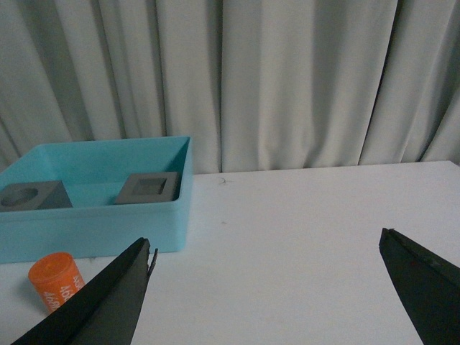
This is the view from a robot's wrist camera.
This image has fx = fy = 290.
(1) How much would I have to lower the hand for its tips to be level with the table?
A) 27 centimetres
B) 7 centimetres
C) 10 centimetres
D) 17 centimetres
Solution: A) 27 centimetres
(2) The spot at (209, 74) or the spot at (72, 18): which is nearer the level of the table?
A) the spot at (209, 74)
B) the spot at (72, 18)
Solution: A) the spot at (209, 74)
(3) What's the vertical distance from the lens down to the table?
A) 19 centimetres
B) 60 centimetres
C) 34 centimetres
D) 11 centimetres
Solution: C) 34 centimetres
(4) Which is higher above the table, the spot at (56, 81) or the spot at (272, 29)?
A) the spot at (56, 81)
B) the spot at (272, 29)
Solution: B) the spot at (272, 29)
